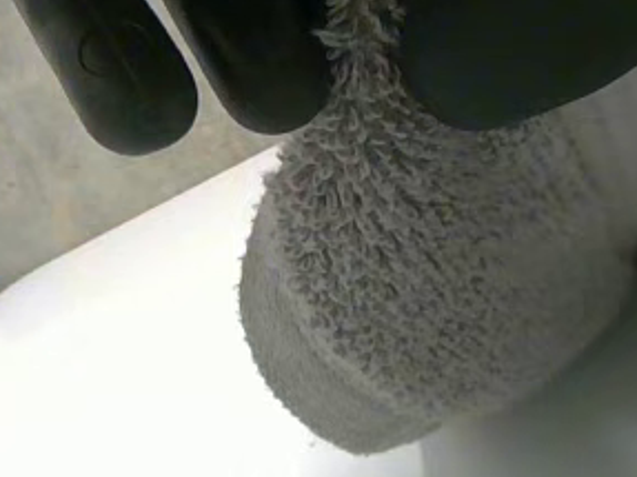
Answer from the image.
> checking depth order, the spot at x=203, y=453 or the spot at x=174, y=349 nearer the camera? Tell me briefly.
The spot at x=203, y=453 is in front.
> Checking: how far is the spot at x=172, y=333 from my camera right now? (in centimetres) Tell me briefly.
Approximately 45.0 cm.
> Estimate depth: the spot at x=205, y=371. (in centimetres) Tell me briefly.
39.3 cm, roughly.
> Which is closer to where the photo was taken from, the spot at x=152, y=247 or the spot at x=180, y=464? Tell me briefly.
It looks like the spot at x=180, y=464 is nearer.
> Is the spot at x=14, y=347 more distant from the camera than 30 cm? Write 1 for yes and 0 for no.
1
